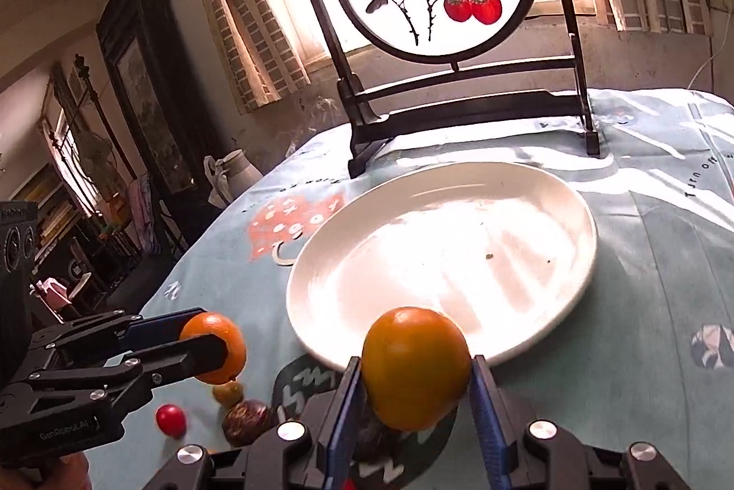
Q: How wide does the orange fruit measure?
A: The width across the orange fruit works out to 36 mm.
